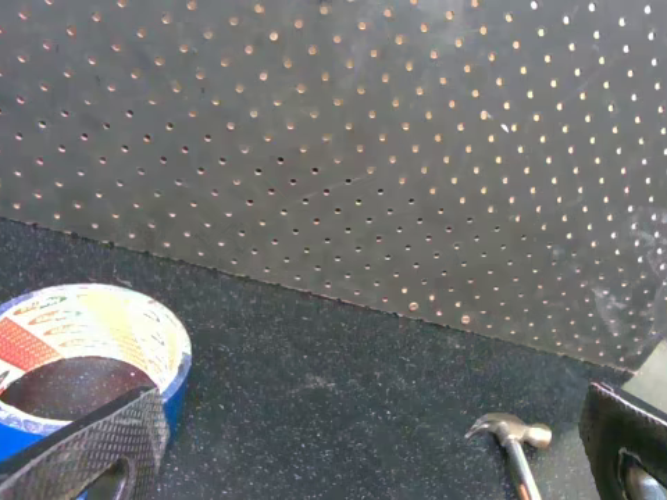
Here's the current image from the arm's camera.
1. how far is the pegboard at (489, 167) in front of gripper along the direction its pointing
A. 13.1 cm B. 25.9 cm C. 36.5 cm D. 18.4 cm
B
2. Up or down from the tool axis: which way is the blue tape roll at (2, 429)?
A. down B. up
A
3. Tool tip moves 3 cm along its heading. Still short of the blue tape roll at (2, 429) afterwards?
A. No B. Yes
B
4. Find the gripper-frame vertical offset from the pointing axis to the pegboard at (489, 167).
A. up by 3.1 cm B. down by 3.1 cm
B
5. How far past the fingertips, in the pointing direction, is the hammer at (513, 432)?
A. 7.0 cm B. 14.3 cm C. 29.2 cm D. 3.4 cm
B
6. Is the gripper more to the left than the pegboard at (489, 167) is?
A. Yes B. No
A
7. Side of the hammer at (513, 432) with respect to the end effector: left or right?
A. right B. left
A
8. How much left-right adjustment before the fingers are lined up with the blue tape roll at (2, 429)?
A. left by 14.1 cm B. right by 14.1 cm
A
